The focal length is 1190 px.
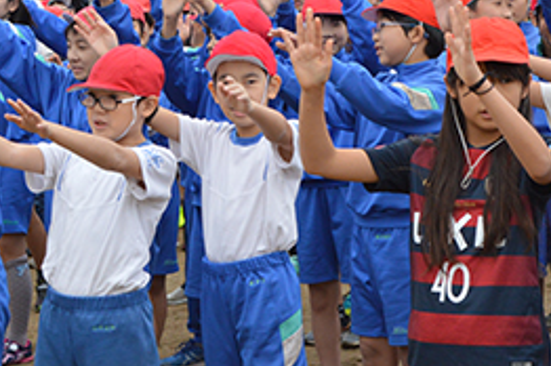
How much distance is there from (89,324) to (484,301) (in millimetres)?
1592

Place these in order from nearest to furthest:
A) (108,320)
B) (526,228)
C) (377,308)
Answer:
1. (526,228)
2. (108,320)
3. (377,308)

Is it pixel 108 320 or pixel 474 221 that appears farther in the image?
pixel 108 320

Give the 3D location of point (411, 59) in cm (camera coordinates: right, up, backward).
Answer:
(57, 52, -499)

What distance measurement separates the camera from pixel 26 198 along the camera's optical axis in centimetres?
774

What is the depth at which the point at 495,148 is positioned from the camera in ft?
11.7

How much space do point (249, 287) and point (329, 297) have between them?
203 cm

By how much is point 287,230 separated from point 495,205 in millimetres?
1353

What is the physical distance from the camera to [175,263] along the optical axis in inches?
284

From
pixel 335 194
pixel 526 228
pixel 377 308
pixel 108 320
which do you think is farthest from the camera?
pixel 335 194

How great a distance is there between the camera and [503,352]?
11.4 feet

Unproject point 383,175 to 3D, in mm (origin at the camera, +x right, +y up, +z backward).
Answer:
(345, 23, -3800)

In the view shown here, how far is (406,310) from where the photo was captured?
17.3ft

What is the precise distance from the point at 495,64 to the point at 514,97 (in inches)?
5.1

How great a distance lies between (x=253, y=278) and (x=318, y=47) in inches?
52.7

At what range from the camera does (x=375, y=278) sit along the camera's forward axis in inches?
213

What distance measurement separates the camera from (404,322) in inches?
208

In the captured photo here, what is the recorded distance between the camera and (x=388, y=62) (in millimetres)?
5080

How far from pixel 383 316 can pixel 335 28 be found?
168 cm

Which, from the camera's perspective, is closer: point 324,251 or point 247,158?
point 247,158

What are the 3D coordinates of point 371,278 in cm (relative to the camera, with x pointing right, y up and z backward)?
(44, -44, -544)

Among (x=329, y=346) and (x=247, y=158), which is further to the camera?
(x=329, y=346)

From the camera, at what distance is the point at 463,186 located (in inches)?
141
